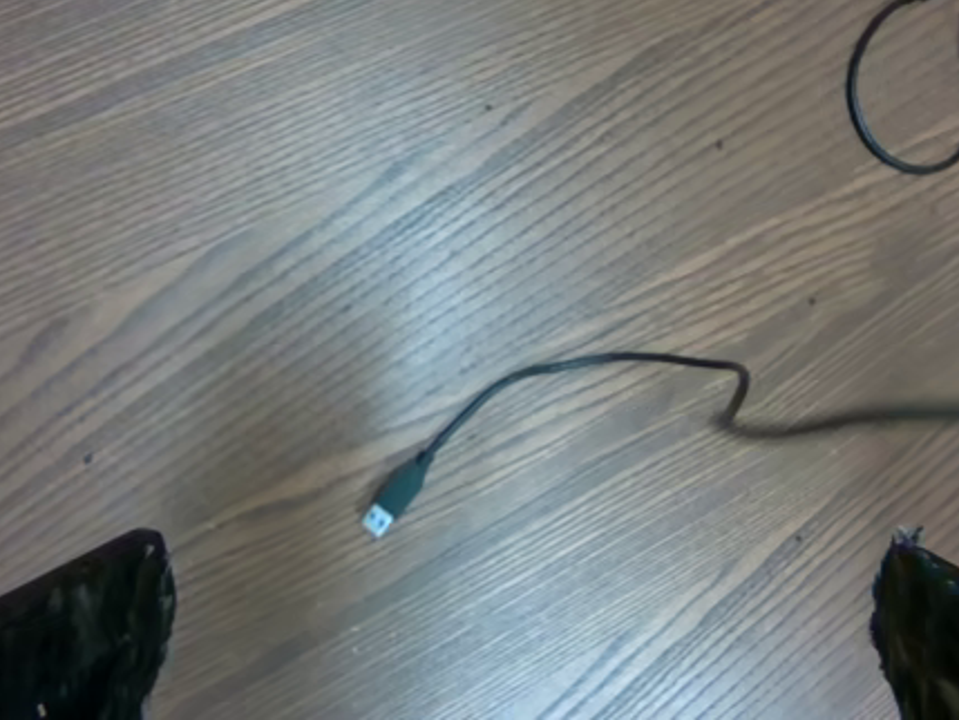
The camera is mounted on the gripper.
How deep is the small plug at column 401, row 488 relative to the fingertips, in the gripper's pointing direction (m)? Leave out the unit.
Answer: 0.228
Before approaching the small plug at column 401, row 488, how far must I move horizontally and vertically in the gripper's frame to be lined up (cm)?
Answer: 6.9 left and 17.2 down
